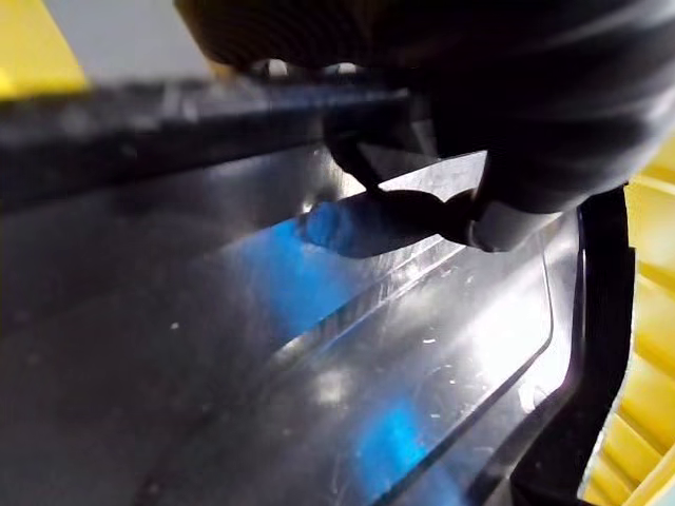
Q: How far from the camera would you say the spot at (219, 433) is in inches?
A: 3.4
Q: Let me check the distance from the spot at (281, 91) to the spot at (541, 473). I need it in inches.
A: 8.4
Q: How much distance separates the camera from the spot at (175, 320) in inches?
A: 2.9
